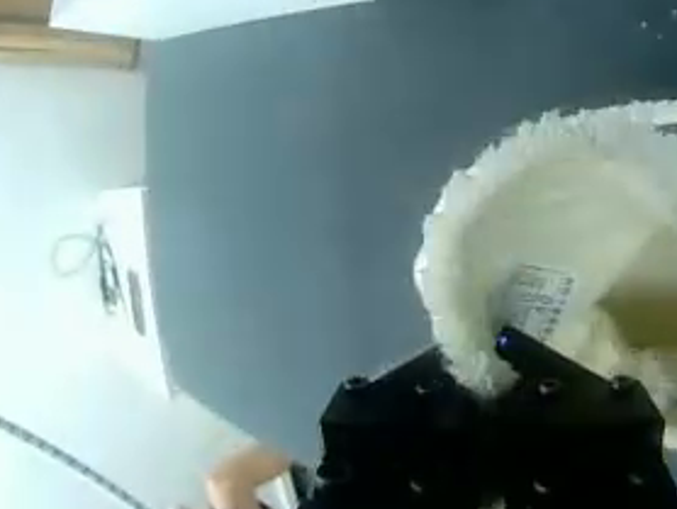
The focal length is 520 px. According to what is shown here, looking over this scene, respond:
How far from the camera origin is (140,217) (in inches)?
40.89

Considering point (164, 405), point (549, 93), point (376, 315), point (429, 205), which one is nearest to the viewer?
point (549, 93)

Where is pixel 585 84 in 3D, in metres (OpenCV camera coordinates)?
(0.102, -0.071, 0.189)

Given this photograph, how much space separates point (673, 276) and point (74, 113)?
1.405 meters

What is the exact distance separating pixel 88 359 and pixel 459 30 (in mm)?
1446

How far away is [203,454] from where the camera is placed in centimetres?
162.9

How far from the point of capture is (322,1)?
0.296 m

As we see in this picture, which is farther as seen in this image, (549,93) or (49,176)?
(49,176)

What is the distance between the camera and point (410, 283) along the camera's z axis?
284 mm

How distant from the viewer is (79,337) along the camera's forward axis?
1333mm

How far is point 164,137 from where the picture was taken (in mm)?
540

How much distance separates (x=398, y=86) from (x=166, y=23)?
11.31 inches

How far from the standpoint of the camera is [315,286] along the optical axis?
1.155ft

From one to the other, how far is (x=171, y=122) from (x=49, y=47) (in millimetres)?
832

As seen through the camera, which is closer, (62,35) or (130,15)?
(130,15)

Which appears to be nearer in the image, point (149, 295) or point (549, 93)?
point (549, 93)

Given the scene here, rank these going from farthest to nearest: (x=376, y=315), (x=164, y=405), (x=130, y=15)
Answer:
1. (x=164, y=405)
2. (x=130, y=15)
3. (x=376, y=315)

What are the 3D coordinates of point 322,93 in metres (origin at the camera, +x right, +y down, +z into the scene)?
(-0.012, -0.102, 0.322)

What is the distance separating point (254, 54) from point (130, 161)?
1.091 meters

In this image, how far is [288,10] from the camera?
1.106 ft

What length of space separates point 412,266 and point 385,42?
127 millimetres

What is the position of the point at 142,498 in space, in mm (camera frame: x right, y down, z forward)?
(-697, 815, 1493)

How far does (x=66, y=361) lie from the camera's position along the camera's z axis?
1319 millimetres
